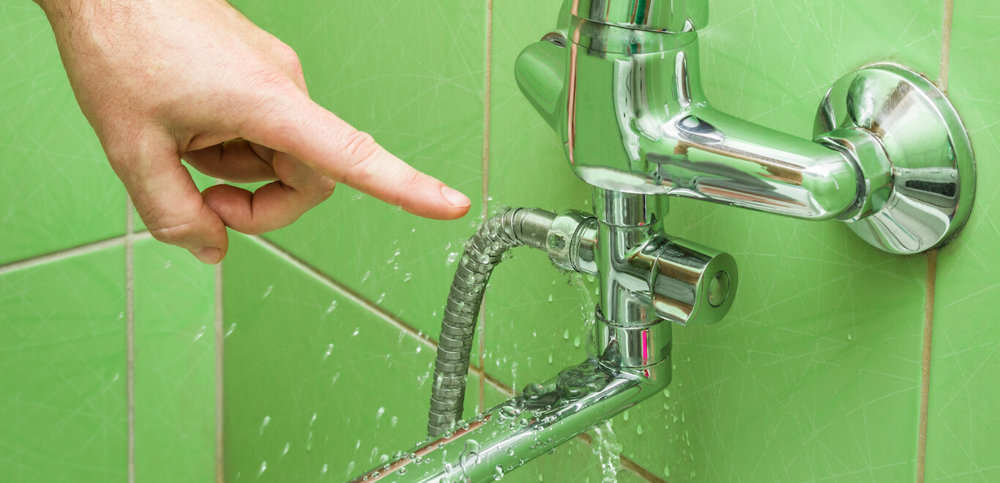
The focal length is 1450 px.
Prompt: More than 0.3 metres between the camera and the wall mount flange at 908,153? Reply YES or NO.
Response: YES

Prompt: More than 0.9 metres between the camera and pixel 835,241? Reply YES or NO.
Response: NO

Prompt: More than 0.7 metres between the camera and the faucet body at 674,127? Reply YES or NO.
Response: NO

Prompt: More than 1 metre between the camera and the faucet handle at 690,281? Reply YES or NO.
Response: NO

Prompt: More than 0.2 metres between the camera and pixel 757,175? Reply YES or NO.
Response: YES

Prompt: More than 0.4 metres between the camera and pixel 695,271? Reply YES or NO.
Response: YES

